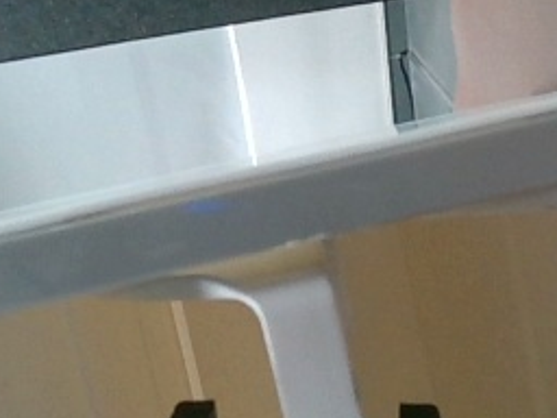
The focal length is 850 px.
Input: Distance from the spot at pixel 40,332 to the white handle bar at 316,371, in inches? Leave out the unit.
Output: 3.0
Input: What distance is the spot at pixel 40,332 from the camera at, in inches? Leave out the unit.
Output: 7.3
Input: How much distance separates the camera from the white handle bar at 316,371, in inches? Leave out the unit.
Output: 5.3
